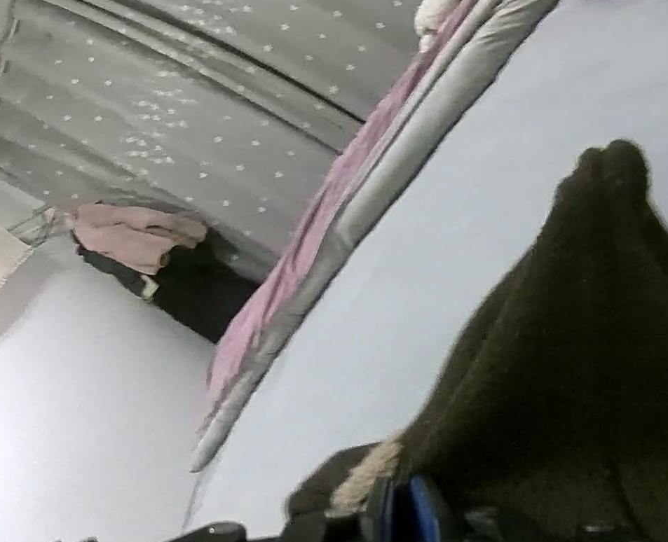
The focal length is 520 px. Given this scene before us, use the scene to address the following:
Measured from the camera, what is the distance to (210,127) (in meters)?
2.475

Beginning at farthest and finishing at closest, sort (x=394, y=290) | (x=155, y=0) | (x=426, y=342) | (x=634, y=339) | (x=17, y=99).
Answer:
1. (x=17, y=99)
2. (x=155, y=0)
3. (x=394, y=290)
4. (x=426, y=342)
5. (x=634, y=339)

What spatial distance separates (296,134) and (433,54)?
5.200 feet

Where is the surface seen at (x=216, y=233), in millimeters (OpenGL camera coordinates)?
(-641, 216, -2796)

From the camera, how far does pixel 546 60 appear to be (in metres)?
0.636

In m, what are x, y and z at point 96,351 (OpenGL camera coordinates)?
(-1.233, -0.363, -2.466)

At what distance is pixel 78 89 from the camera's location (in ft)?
8.085

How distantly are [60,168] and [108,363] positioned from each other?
3.974 ft

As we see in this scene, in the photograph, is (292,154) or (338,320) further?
(292,154)

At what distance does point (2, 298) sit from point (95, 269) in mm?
618

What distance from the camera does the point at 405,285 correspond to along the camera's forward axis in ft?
2.153

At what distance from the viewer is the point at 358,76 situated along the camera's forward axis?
7.412 feet

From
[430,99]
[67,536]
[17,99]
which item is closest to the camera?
[430,99]

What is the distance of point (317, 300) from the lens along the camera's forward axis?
1.179 meters

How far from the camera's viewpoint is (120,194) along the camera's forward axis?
9.073 ft

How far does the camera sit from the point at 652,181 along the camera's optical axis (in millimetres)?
294

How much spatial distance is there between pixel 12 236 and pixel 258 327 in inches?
79.99

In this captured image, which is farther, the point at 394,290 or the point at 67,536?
the point at 67,536

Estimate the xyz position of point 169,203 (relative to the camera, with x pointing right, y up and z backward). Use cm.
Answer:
(-89.5, 39.0, -274.1)

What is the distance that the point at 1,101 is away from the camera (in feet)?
8.374

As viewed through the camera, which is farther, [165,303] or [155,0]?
[165,303]

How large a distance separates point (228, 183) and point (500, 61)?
1971mm

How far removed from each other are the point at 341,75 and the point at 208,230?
110.2cm
